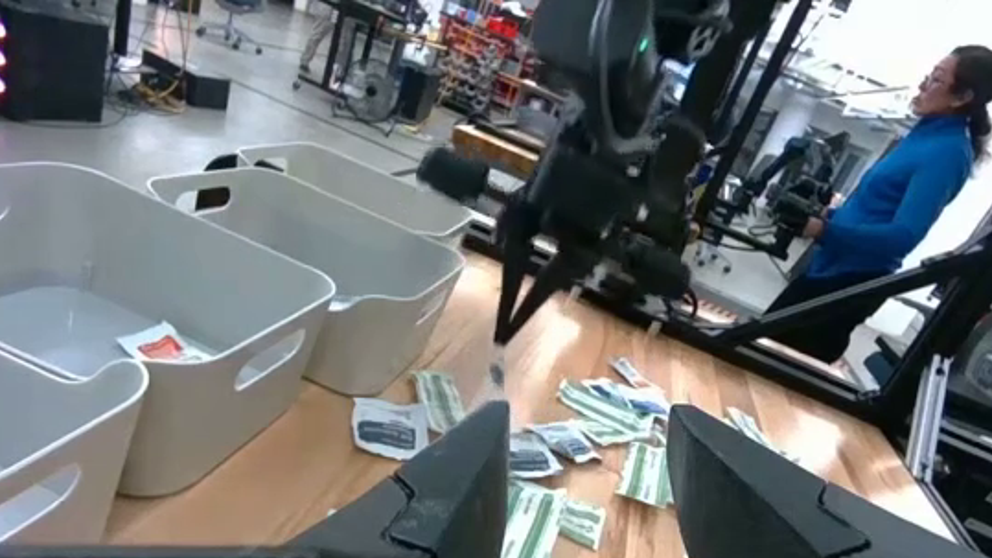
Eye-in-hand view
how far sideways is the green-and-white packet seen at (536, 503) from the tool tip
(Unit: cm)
Just about 1.3cm to the left.

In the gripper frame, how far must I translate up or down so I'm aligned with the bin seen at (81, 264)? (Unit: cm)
For the arm to point straight at the bin seen at (81, 264), its up/down shift in the gripper's frame is 3.0cm down.

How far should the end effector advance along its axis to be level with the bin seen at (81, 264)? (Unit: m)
I'd say 0.285m.

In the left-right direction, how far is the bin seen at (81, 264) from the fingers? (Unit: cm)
31.3cm to the left to line up with the bin seen at (81, 264).

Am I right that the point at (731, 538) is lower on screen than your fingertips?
Yes.

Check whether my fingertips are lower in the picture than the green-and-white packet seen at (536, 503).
No.

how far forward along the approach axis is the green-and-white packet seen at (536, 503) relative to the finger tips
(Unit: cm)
21.1cm along the approach axis.

